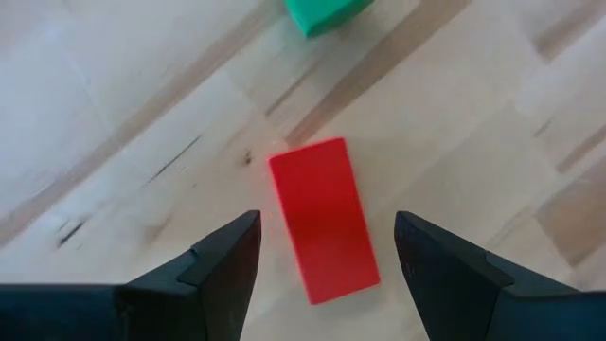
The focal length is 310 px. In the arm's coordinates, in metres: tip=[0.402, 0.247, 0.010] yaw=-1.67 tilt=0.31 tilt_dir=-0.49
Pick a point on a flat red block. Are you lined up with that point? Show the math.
Flat red block: pixel (324, 220)
Where the gripper would land: (328, 221)
Error right in the picture ≈ -0.001 m
Error up in the picture ≈ 0.000 m
Picture right, in the arm's axes = (cos(yaw), sin(yaw)) = (cos(-1.67), sin(-1.67)) = (-0.099, -0.995)
Picture up, in the arm's axes = (-sin(yaw), cos(yaw)) = (0.995, -0.099)
Move = error right · picture right + error up · picture up = -0.001 · (-0.099, -0.995) + 0.000 · (0.995, -0.099) = (0.000, 0.001) m
Goal = tip + move = (0.402, 0.247) + (0.000, 0.001) = (0.402, 0.248) m
Distance to move = √(0.000² + 0.001²) = 0.001 m
Lined up (within 0.02 m)? 0.001 < 0.02, so yes
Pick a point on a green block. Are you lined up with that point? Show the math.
Green block: pixel (322, 14)
Where the gripper would land: (328, 221)
Error right in the picture ≈ -0.003 m
Error up in the picture ≈ 0.073 m
Picture right, in the arm's axes = (cos(yaw), sin(yaw)) = (cos(-1.67), sin(-1.67)) = (-0.099, -0.995)
Picture up, in the arm's axes = (-sin(yaw), cos(yaw)) = (0.995, -0.099)
Move = error right · picture right + error up · picture up = -0.003 · (-0.099, -0.995) + 0.073 · (0.995, -0.099) = (0.073, -0.004) m
Goal = tip + move = (0.402, 0.247) + (0.073, -0.004) = (0.475, 0.243) m
Distance to move = √(0.073² + (-0.004)²) = 0.073 m
Lined up (within 0.02 m)? 0.073 ≥ 0.02, so no
